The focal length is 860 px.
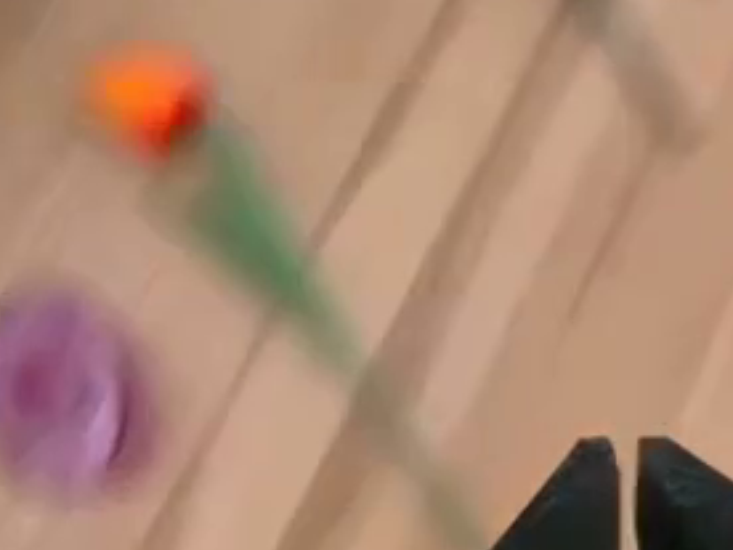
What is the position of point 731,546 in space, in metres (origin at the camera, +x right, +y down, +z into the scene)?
(0.031, 0.023, 0.068)

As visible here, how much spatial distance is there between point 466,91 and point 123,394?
0.642 feet

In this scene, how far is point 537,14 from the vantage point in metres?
0.411

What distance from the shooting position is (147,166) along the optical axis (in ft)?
1.239

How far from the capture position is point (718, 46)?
419 mm

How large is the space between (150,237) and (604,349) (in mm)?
200

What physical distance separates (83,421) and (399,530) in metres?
0.130

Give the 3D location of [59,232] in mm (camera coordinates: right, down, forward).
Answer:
(-118, -16, 370)

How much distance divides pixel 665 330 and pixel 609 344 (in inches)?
1.16

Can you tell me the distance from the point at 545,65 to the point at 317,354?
0.570 feet

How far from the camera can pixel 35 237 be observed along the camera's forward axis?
36.8 centimetres

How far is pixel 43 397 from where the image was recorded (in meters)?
0.355

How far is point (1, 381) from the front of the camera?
355mm

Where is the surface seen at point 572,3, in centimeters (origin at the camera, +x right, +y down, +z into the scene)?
(10.1, -13.3, 41.4)

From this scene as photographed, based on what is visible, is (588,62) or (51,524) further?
(588,62)

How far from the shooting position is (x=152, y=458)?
354 millimetres

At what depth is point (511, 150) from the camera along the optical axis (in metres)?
0.396

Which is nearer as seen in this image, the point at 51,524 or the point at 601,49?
the point at 51,524

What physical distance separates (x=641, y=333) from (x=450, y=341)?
91 mm

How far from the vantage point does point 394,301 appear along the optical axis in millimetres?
376
